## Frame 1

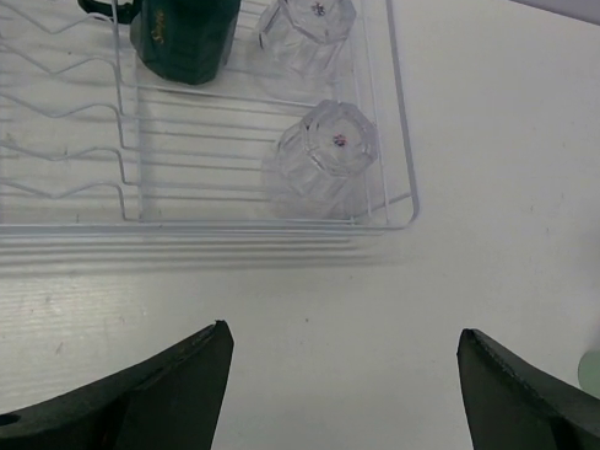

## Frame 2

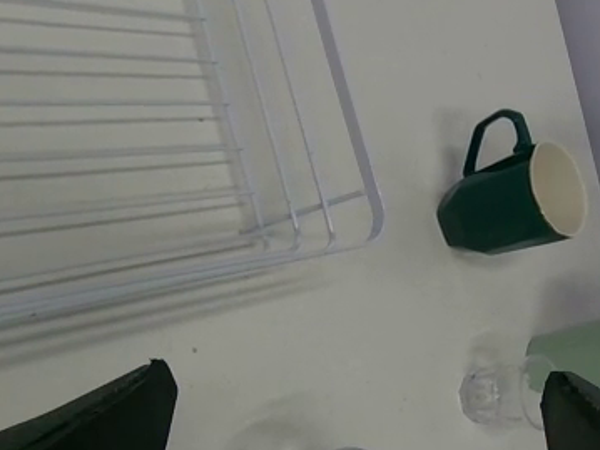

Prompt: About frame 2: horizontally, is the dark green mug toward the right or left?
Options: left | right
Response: right

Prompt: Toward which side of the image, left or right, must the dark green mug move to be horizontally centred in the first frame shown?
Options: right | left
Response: right

